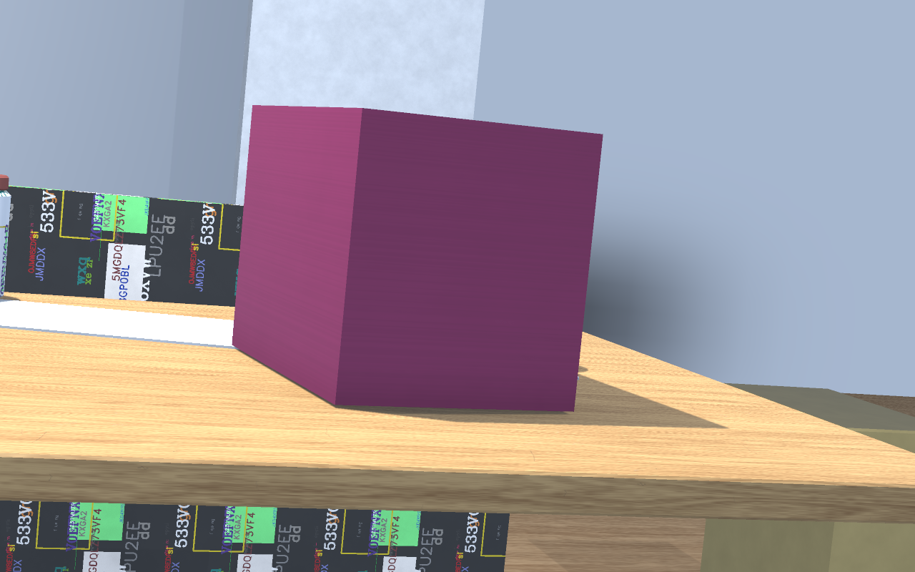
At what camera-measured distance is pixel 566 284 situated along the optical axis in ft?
3.976

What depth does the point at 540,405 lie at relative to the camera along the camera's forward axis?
47.84 inches

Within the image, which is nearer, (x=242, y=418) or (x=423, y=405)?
(x=242, y=418)

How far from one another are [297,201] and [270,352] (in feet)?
0.448

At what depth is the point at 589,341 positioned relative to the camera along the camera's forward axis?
1764 millimetres

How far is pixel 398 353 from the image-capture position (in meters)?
1.163

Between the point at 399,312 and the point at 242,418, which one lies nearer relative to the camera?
the point at 242,418

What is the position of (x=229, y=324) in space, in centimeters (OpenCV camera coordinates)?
(-23.1, 4.0, 157.0)

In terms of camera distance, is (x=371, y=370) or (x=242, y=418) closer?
(x=242, y=418)

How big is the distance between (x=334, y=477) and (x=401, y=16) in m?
3.963

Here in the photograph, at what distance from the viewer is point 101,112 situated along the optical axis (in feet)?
15.982

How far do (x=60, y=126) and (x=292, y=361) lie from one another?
3663 mm

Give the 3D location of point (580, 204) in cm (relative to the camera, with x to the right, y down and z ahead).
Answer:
(9.6, -6.4, 120.8)

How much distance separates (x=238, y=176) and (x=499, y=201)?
11.788 feet

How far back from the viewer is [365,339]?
115.2 cm

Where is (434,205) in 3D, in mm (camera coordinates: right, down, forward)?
(-17, -60, 1161)

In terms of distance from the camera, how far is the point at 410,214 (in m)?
1.154

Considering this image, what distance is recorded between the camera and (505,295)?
1.192 meters

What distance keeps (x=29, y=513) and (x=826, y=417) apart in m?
1.323

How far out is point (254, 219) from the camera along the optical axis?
4.513ft

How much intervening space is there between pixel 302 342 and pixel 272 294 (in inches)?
3.84
